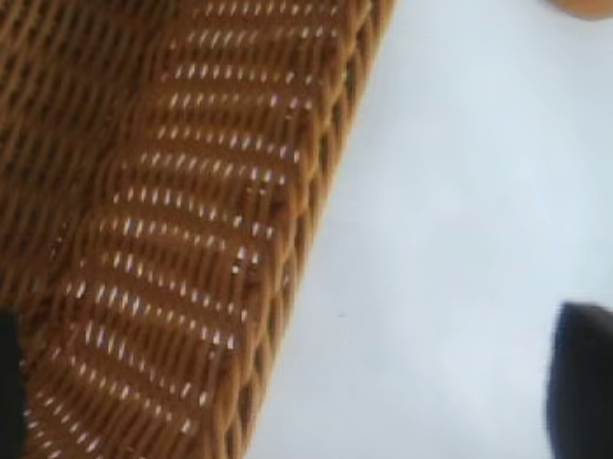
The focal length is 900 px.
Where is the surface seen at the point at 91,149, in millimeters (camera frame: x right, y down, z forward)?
(-70, -26, 293)

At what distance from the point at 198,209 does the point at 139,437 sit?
0.067m

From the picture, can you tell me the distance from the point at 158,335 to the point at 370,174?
151mm

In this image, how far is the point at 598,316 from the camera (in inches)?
4.54

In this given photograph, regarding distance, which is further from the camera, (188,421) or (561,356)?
(188,421)

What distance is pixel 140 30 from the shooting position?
0.983ft

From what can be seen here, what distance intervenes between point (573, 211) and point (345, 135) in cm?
25.9

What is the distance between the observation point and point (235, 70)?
280 mm

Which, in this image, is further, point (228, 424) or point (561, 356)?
point (228, 424)

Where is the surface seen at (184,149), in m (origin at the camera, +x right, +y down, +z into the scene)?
(-0.038, -0.025, 0.282)

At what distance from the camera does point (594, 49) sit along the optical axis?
46.7cm

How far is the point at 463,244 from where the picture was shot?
42.9 centimetres

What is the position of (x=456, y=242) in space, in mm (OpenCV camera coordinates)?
(70, 6, 426)

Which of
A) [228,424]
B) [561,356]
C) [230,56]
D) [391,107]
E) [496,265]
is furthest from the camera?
[496,265]

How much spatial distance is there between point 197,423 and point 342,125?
0.090 meters

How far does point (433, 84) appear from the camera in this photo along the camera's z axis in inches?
15.75

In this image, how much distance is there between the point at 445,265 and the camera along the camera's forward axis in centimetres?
42.4

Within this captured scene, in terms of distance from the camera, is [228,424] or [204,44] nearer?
[228,424]

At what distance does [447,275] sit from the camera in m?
0.426

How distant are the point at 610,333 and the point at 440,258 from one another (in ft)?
1.026

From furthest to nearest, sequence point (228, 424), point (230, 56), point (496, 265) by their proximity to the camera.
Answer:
1. point (496, 265)
2. point (230, 56)
3. point (228, 424)

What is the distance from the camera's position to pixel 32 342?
0.943ft

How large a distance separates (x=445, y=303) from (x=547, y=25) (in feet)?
0.478
